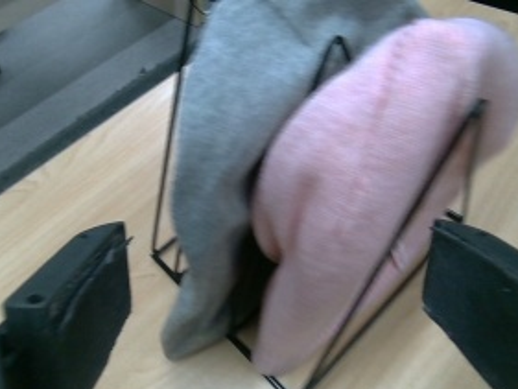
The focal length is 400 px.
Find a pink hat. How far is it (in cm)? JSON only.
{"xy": [362, 142], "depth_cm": 13.8}
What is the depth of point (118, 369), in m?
0.280
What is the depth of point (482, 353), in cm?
7.7
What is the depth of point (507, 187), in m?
0.317
